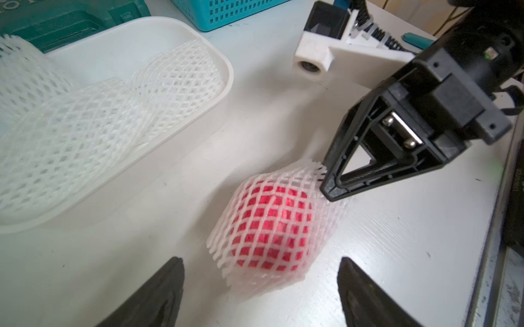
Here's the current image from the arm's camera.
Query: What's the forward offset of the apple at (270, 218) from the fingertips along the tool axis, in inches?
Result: 1.7 inches
